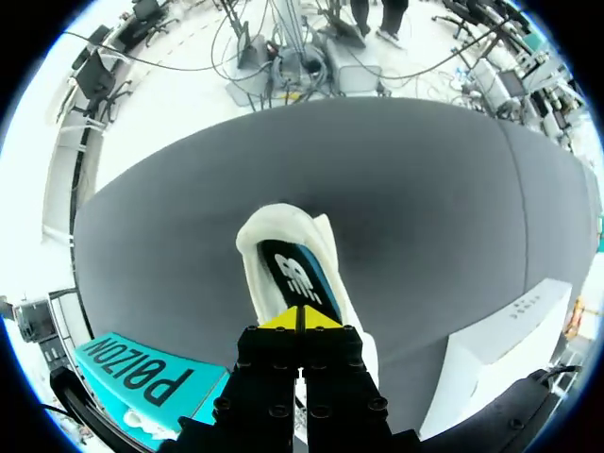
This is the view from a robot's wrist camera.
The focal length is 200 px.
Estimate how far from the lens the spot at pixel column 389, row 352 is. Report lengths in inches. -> 8.9
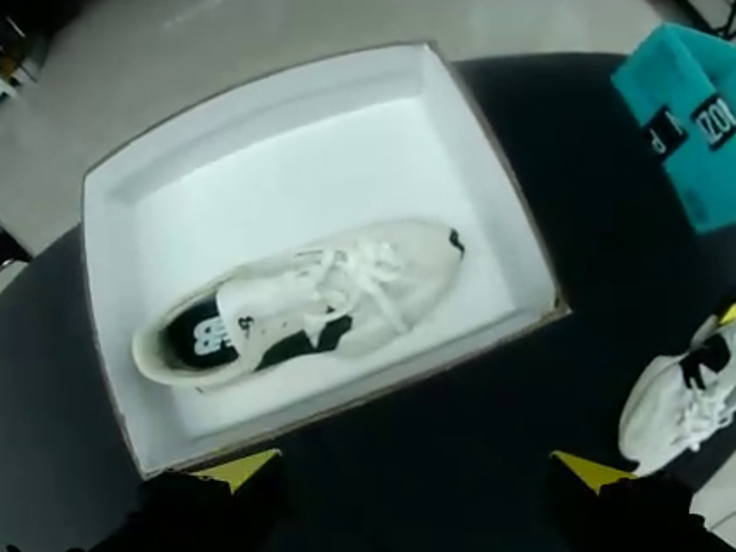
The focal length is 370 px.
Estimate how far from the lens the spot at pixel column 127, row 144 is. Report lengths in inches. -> 11.2
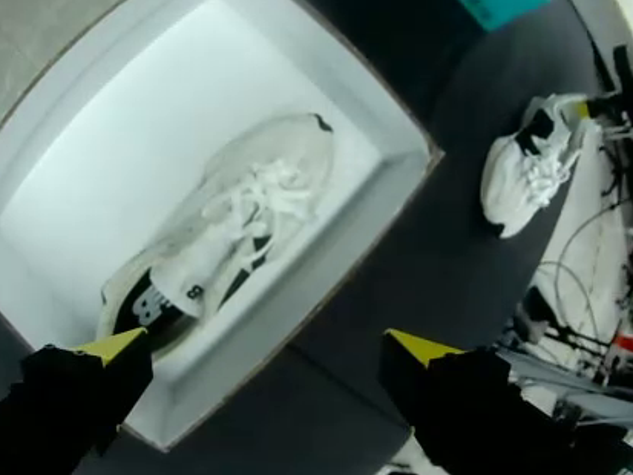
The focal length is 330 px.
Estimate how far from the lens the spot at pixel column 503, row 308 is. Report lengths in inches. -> 19.0
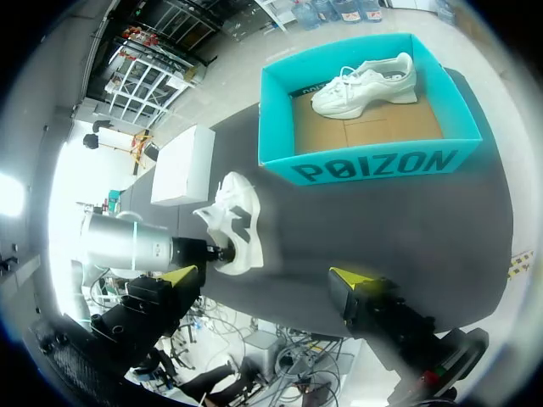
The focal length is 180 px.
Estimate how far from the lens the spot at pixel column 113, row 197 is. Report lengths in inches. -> 83.6
